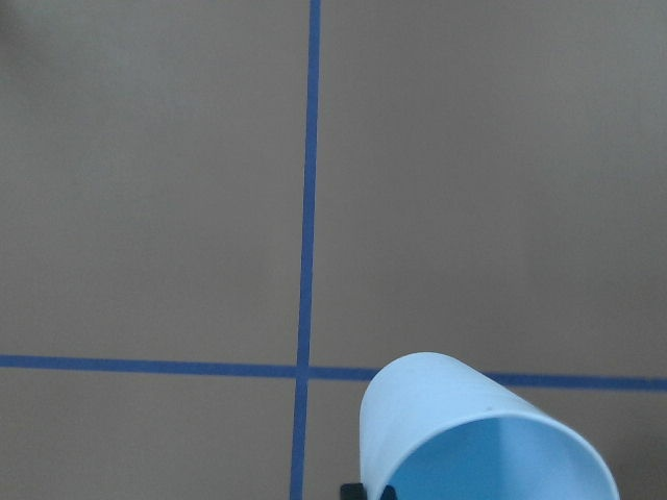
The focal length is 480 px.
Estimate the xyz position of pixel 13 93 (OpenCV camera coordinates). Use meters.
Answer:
(-0.310, -0.154, 0.466)

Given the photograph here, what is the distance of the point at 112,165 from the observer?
44.2 centimetres

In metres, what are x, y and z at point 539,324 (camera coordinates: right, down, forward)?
(0.163, 0.057, 0.385)

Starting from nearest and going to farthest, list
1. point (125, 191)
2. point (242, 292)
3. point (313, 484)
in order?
point (313, 484) → point (242, 292) → point (125, 191)

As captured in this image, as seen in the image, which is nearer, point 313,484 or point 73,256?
point 313,484

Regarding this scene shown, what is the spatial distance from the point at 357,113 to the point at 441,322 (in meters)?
0.197

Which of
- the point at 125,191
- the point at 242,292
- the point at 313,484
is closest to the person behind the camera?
the point at 313,484

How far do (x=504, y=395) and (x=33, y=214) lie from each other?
0.430 meters

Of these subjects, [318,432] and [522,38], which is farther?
[522,38]

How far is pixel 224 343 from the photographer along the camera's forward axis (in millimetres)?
402

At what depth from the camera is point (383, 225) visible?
0.411 meters

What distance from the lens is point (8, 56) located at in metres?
0.474

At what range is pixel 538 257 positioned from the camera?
0.395 metres

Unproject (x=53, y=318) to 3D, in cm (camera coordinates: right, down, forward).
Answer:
(-24.2, 5.7, 41.8)

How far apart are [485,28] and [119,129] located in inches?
13.69

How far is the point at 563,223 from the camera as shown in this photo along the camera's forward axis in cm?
40.0

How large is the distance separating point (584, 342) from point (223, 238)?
30.6 centimetres

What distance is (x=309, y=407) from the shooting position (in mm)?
386

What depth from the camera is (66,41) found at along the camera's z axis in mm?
472

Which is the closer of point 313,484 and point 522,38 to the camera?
point 313,484

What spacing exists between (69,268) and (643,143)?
0.505 meters

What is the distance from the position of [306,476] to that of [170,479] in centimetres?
10.9

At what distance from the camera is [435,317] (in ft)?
1.287
